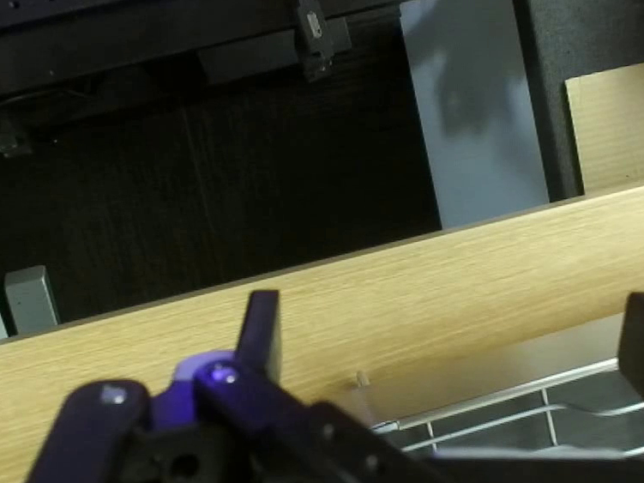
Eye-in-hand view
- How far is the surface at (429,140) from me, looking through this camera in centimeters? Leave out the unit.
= 117.4
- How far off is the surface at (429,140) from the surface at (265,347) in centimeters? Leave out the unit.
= 108.8
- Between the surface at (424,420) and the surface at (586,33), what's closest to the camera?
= surface at (424,420)
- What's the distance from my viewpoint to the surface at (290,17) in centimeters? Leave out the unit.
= 48.1
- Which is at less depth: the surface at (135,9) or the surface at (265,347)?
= surface at (265,347)
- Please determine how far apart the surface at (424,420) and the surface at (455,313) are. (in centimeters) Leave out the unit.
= 13.7
